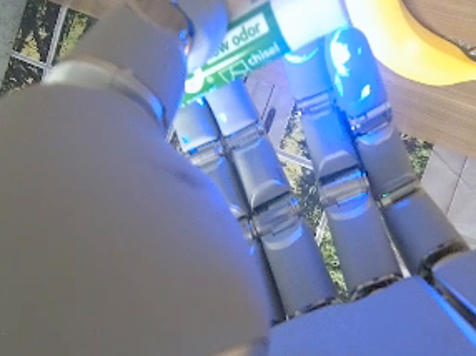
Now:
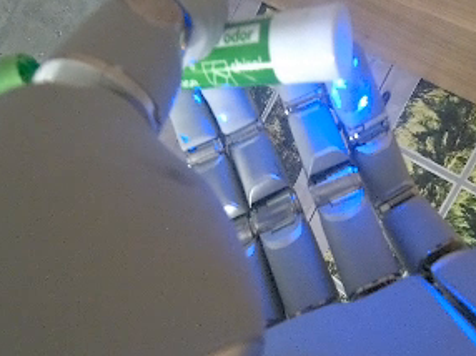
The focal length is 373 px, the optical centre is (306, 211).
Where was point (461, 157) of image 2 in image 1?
hidden
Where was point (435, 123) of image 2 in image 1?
hidden
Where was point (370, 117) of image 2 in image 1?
moved
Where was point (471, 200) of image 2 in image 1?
hidden
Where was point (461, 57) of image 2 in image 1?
hidden
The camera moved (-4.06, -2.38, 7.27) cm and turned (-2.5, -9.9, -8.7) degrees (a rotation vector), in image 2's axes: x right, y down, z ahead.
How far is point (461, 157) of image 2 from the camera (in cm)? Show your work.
In image 1: hidden, so can't triangulate
Depth ≈ 49.2 cm
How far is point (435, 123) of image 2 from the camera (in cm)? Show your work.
In image 1: hidden, so can't triangulate
Depth ≈ 51.2 cm
